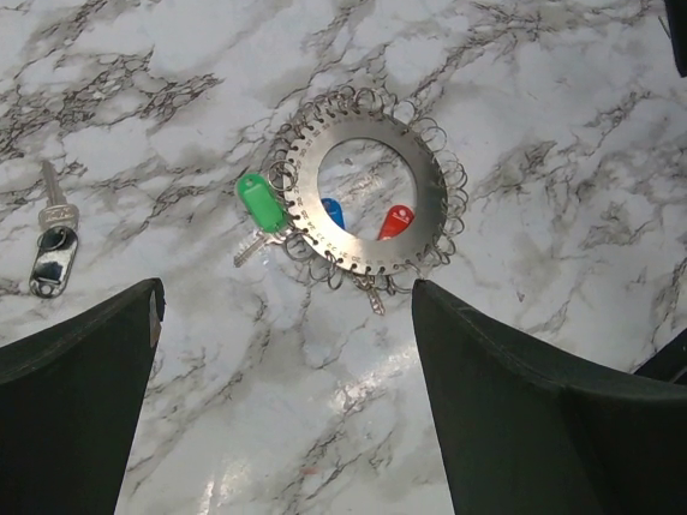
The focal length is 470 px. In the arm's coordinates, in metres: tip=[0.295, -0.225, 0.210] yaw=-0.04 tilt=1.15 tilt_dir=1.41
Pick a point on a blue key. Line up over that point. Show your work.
Blue key: at (333, 208)
Where the gripper would land: (229, 328)
Error right in the image: about 0.075 m
Error up in the image: about 0.091 m
Image right, in the arm's axes = (cos(yaw), sin(yaw)) = (cos(-0.04), sin(-0.04)) = (0.999, -0.040)
Image up, in the arm's axes = (-sin(yaw), cos(yaw)) = (0.040, 0.999)
Move = error right * image right + error up * image up = 0.075 * (0.999, -0.040) + 0.091 * (0.040, 0.999) = (0.079, 0.088) m
Goal = tip + move = (0.295, -0.225) + (0.079, 0.088) = (0.374, -0.137) m
Distance to move = sqrt(0.079^2 + 0.088^2) = 0.118 m
Lined up before the move (within 0.02 m)? 0.118 >= 0.02, so no
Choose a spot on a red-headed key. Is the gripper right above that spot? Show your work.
Red-headed key: at (400, 215)
Where the gripper would land: (229, 328)
Error right in the image: about 0.132 m
Error up in the image: about 0.090 m
Image right, in the arm's axes = (cos(yaw), sin(yaw)) = (cos(-0.04), sin(-0.04)) = (0.999, -0.040)
Image up, in the arm's axes = (-sin(yaw), cos(yaw)) = (0.040, 0.999)
Move = error right * image right + error up * image up = 0.132 * (0.999, -0.040) + 0.090 * (0.040, 0.999) = (0.135, 0.085) m
Goal = tip + move = (0.295, -0.225) + (0.135, 0.085) = (0.430, -0.140) m
Distance to move = sqrt(0.135^2 + 0.085^2) = 0.160 m
Lined up (within 0.02 m)? 0.160 >= 0.02, so no
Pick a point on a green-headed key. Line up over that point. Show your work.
Green-headed key: at (256, 193)
Where the gripper would land: (229, 328)
Error right in the image: about 0.016 m
Error up in the image: about 0.099 m
Image right, in the arm's axes = (cos(yaw), sin(yaw)) = (cos(-0.04), sin(-0.04)) = (0.999, -0.040)
Image up, in the arm's axes = (-sin(yaw), cos(yaw)) = (0.040, 0.999)
Move = error right * image right + error up * image up = 0.016 * (0.999, -0.040) + 0.099 * (0.040, 0.999) = (0.020, 0.098) m
Goal = tip + move = (0.295, -0.225) + (0.020, 0.098) = (0.315, -0.127) m
Distance to move = sqrt(0.020^2 + 0.098^2) = 0.100 m
Lined up before the move (within 0.02 m)? 0.100 >= 0.02, so no
